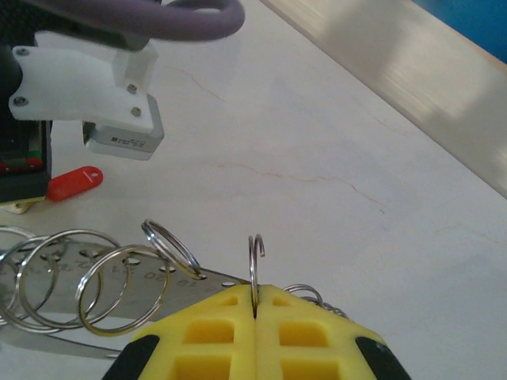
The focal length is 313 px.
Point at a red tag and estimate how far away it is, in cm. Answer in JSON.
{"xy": [75, 182], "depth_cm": 24.9}
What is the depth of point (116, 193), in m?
0.266
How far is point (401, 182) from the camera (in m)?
0.404
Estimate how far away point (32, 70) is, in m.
0.149
